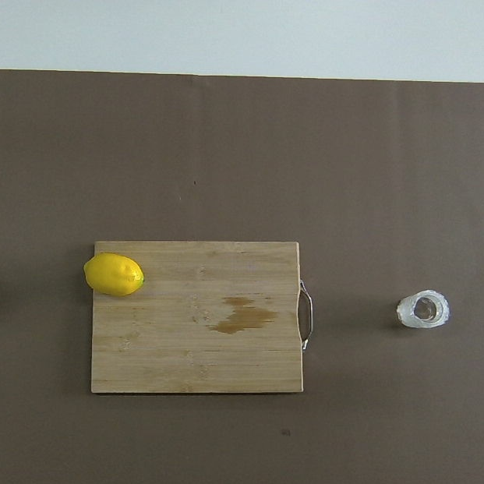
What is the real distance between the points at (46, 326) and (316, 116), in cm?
58.0
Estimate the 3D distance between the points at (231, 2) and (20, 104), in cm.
42.0
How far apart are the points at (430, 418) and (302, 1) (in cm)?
75.6
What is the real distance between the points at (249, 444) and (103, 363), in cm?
26.6
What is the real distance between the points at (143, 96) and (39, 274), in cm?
35.6
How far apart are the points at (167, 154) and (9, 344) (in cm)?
40.9
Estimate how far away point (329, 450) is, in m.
0.849
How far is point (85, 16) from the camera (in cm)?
95.1
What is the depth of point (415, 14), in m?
0.962
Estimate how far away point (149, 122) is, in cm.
92.5
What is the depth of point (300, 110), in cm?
92.8
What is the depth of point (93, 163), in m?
0.909
